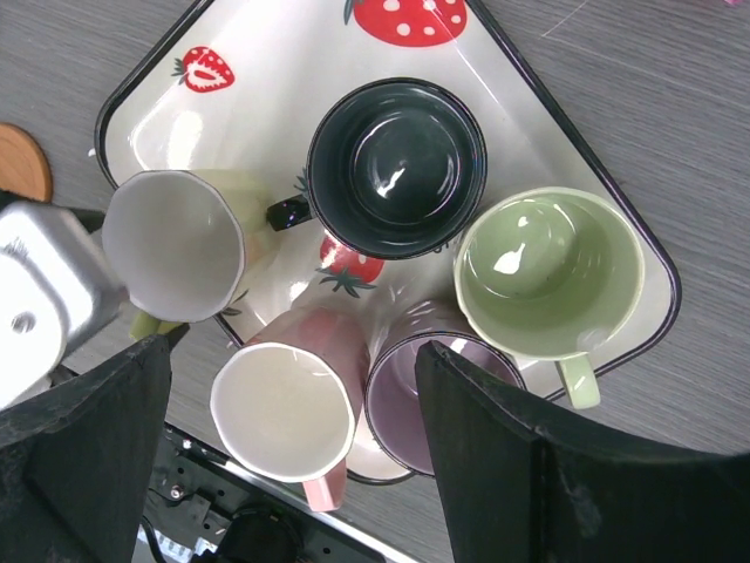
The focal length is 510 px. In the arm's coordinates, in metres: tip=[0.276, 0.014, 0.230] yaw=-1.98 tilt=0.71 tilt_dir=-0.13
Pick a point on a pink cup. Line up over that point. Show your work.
Pink cup: at (288, 381)
Spot straight below the gripper: (368, 252)
Offset right in the image ≈ -0.033 m
Offset up in the image ≈ -0.061 m
Image right, in the arm's axes = (cos(yaw), sin(yaw)) = (cos(-1.98), sin(-1.98)) = (-0.398, -0.917)
Image up, in the arm's axes = (-sin(yaw), cos(yaw)) = (0.917, -0.398)
Move = offset right × image right + offset up × image up = -0.033 × (-0.398, -0.917) + (-0.061) × (0.917, -0.398) = (-0.043, 0.055) m
Goal = tip + move = (0.276, 0.014) + (-0.043, 0.055) = (0.233, 0.069) m
Distance to move = √((-0.043)² + 0.055²) = 0.070 m
Lined up to begin with (within 0.02 m)? 0.070 ≥ 0.02, so no
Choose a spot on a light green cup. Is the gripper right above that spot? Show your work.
Light green cup: at (547, 270)
Spot straight below the gripper: (368, 252)
Offset right in the image ≈ 0.117 m
Offset up in the image ≈ -0.007 m
Image right, in the arm's axes = (cos(yaw), sin(yaw)) = (cos(-1.98), sin(-1.98)) = (-0.398, -0.917)
Image up, in the arm's axes = (-sin(yaw), cos(yaw)) = (0.917, -0.398)
Move = offset right × image right + offset up × image up = 0.117 × (-0.398, -0.917) + (-0.007) × (0.917, -0.398) = (-0.053, -0.105) m
Goal = tip + move = (0.276, 0.014) + (-0.053, -0.105) = (0.223, -0.091) m
Distance to move = √((-0.053)² + (-0.105)²) = 0.118 m
Lined up (within 0.02 m)? 0.118 ≥ 0.02, so no
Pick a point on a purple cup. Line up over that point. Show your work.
Purple cup: at (434, 321)
Spot straight below the gripper: (368, 252)
Offset right in the image ≈ 0.045 m
Offset up in the image ≈ -0.029 m
Image right, in the arm's axes = (cos(yaw), sin(yaw)) = (cos(-1.98), sin(-1.98)) = (-0.398, -0.917)
Image up, in the arm's axes = (-sin(yaw), cos(yaw)) = (0.917, -0.398)
Move = offset right × image right + offset up × image up = 0.045 × (-0.398, -0.917) + (-0.029) × (0.917, -0.398) = (-0.045, -0.030) m
Goal = tip + move = (0.276, 0.014) + (-0.045, -0.030) = (0.231, -0.016) m
Distance to move = √((-0.045)² + (-0.030)²) = 0.054 m
Lined up to begin with (within 0.02 m)? 0.054 ≥ 0.02, so no
